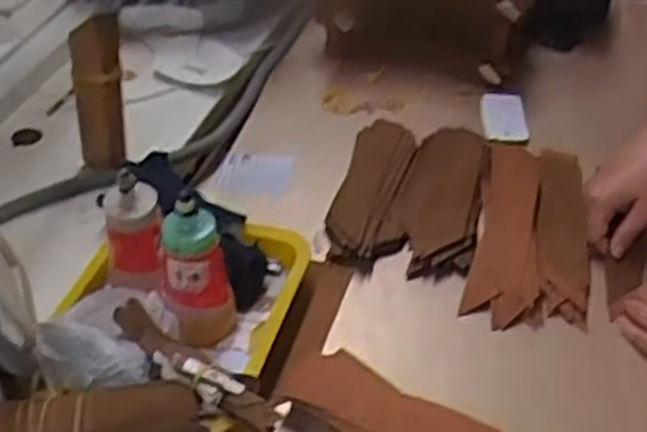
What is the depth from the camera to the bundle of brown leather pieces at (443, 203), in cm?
94.6
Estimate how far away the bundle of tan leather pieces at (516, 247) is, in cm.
93.7
